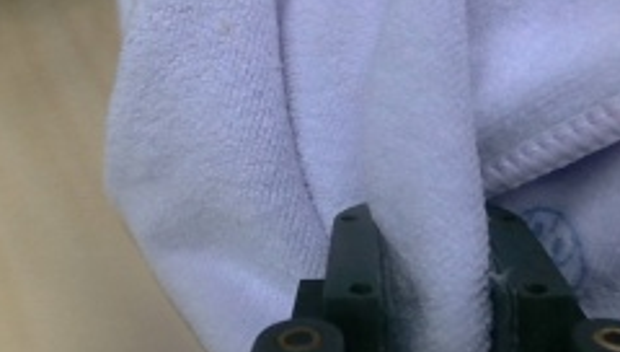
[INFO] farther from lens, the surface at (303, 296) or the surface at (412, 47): surface at (412, 47)
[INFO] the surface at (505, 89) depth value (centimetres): 11.0
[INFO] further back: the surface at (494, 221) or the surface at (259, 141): surface at (259, 141)
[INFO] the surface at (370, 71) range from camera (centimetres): 12.1
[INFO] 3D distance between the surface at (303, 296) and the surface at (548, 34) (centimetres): 7.6
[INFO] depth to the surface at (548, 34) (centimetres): 11.5
